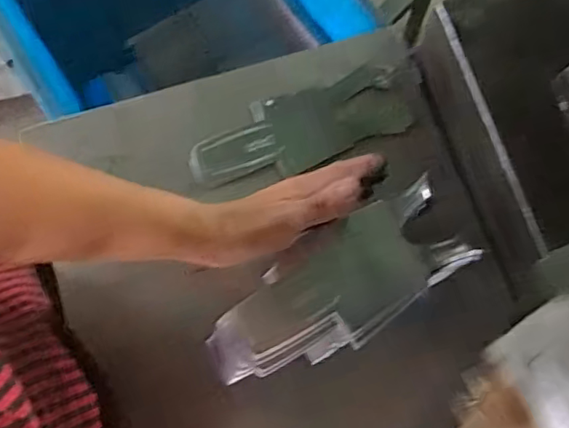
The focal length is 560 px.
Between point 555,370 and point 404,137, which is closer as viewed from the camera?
point 555,370

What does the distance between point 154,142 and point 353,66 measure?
19.1cm

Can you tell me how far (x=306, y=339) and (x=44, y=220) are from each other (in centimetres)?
18.8

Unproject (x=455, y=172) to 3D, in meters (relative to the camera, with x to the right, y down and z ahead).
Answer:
(0.145, -0.036, 0.474)

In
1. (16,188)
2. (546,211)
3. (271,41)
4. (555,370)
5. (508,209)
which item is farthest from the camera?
(271,41)

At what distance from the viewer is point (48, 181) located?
32.8cm

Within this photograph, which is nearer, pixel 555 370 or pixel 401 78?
pixel 555 370

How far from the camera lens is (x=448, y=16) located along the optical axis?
0.431 metres

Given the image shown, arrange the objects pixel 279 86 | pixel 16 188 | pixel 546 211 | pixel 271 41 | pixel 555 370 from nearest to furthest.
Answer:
pixel 555 370 → pixel 16 188 → pixel 546 211 → pixel 279 86 → pixel 271 41

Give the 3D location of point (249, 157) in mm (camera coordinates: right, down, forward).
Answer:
(-31, -49, 486)

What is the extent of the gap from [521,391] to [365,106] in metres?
0.284

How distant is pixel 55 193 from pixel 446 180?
311 mm

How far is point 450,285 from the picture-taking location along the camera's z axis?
0.491 metres

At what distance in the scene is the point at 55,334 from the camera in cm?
41.1

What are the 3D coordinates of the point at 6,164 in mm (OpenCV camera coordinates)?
(-158, -28, 318)

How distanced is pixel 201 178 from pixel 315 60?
0.149 m

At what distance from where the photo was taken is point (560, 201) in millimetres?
405

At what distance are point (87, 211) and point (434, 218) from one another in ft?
0.940

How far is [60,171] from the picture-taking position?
0.332 meters

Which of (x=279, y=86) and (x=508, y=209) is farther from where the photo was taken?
(x=279, y=86)

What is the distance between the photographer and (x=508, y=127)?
424 millimetres

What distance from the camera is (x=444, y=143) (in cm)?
47.7

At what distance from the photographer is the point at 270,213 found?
351mm
